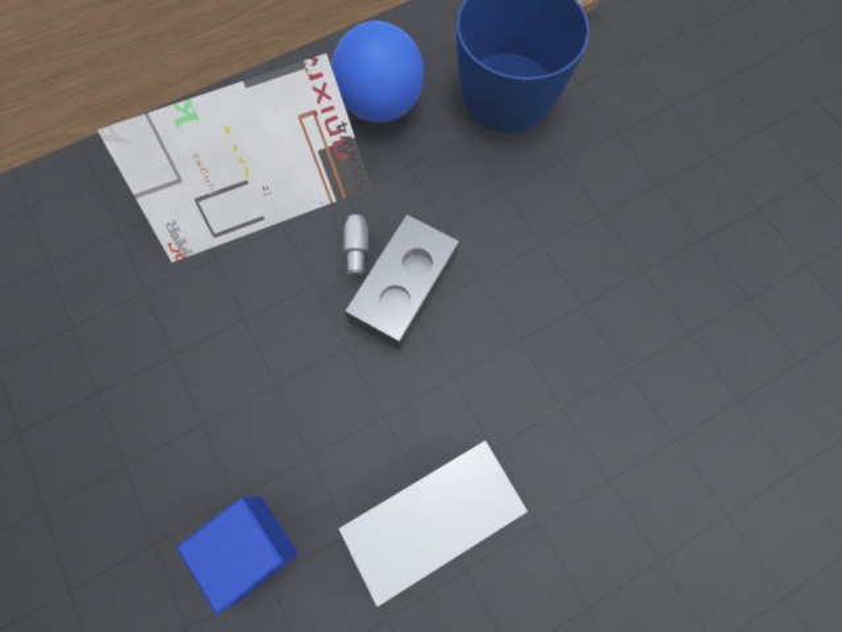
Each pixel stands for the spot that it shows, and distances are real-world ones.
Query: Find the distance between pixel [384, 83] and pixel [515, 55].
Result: ~11.0cm
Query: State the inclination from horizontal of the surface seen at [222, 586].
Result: ~0 degrees
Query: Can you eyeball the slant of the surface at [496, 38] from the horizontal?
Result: ~79 degrees
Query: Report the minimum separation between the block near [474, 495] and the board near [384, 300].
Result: ~6.7cm
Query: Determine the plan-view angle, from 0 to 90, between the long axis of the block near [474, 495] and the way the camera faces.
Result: ~59 degrees
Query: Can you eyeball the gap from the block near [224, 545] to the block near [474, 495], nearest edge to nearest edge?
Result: ~2.7cm
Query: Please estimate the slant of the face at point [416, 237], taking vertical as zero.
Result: ~90 degrees
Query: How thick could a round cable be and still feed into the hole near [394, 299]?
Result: ~1.7cm
